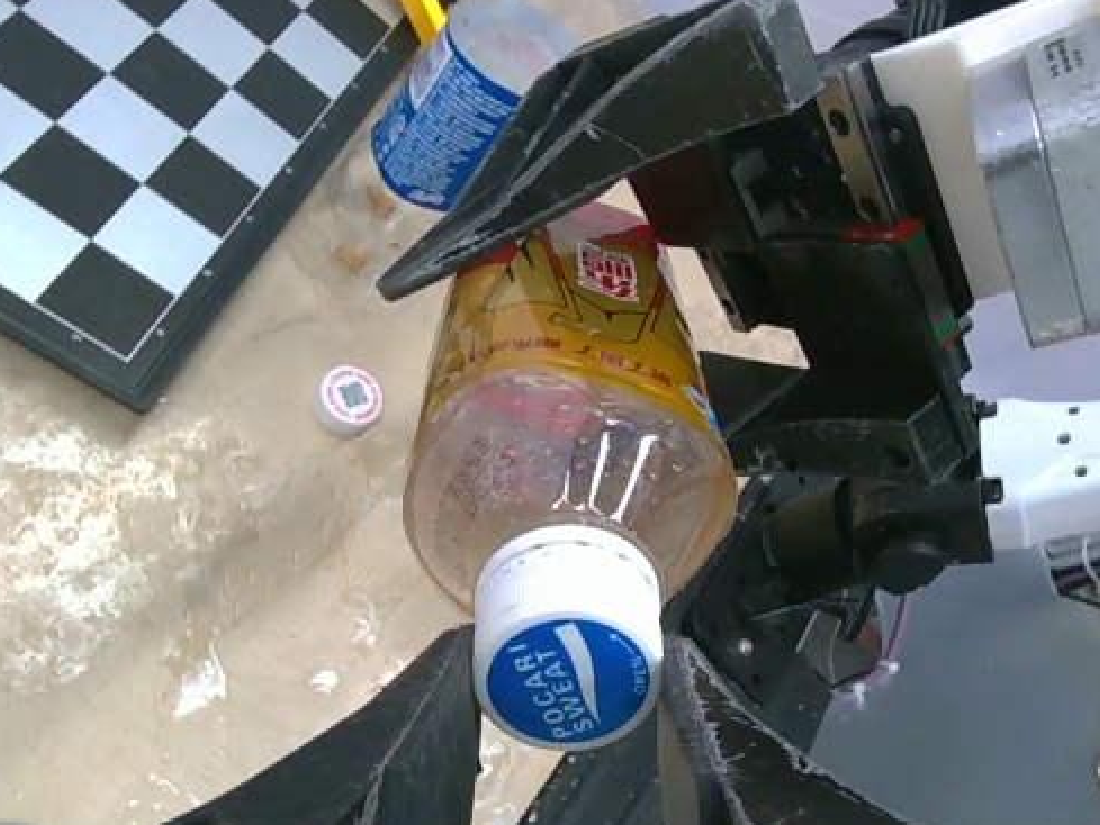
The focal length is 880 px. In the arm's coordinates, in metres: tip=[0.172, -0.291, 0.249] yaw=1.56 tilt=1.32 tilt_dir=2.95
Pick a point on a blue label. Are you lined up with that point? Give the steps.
Blue label: at (567, 684)
Spot straight below the gripper: (566, 646)
Error right in the image ≈ -0.007 m
Error up in the image ≈ -0.010 m
Image right, in the arm's axes = (cos(yaw), sin(yaw)) = (cos(1.56), sin(1.56)) = (0.011, 1.000)
Image up, in the arm's axes = (-sin(yaw), cos(yaw)) = (-1.000, 0.011)
Move = error right × image right + error up × image up = -0.007 × (0.011, 1.000) + (-0.010) × (-1.000, 0.011) = (0.010, -0.007) m
Goal = tip + move = (0.172, -0.291) + (0.010, -0.007) = (0.182, -0.298) m
Length of the move = √(0.010² + (-0.007)²) = 0.012 m
Lined up (within 0.02 m)? 0.012 < 0.02, so yes
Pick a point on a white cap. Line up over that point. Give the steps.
White cap: at (567, 596)
Spot straight below the gripper: (566, 646)
Error right in the image ≈ -0.011 m
Error up in the image ≈ 0.002 m
Image right, in the arm's axes = (cos(yaw), sin(yaw)) = (cos(1.56), sin(1.56)) = (0.011, 1.000)
Image up, in the arm's axes = (-sin(yaw), cos(yaw)) = (-1.000, 0.011)
Move = error right × image right + error up × image up = -0.011 × (0.011, 1.000) + 0.002 × (-1.000, 0.011) = (-0.002, -0.011) m
Goal = tip + move = (0.172, -0.291) + (-0.002, -0.011) = (0.170, -0.302) m
Length of the move = √((-0.002)² + (-0.011)²) = 0.011 m
Lined up already (within 0.02 m)? 0.011 < 0.02, so yes
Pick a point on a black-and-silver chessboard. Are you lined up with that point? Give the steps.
Black-and-silver chessboard: at (147, 111)
Spot straight below the gripper: (566, 646)
Error right in the image ≈ -0.080 m
Error up in the image ≈ 0.257 m
Image right, in the arm's axes = (cos(yaw), sin(yaw)) = (cos(1.56), sin(1.56)) = (0.011, 1.000)
Image up, in the arm's axes = (-sin(yaw), cos(yaw)) = (-1.000, 0.011)
Move = error right × image right + error up × image up = -0.080 × (0.011, 1.000) + 0.257 × (-1.000, 0.011) = (-0.258, -0.077) m
Goal = tip + move = (0.172, -0.291) + (-0.258, -0.077) = (-0.086, -0.368) m
Length of the move = √((-0.258)² + (-0.077)²) = 0.269 m
Lined up (within 0.02 m)? 0.269 ≥ 0.02, so no
